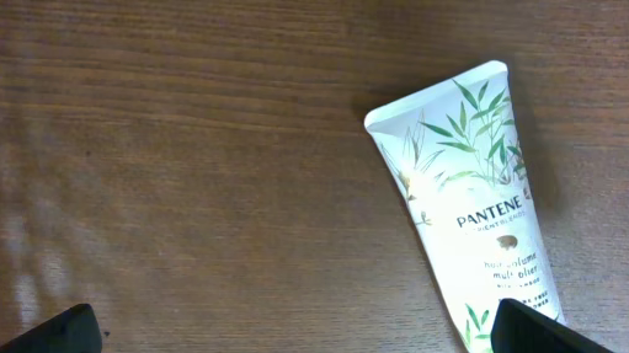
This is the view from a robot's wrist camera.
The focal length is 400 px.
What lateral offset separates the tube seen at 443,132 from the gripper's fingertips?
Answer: 7.2 centimetres right.
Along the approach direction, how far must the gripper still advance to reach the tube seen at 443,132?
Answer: Approx. 12.0 centimetres.
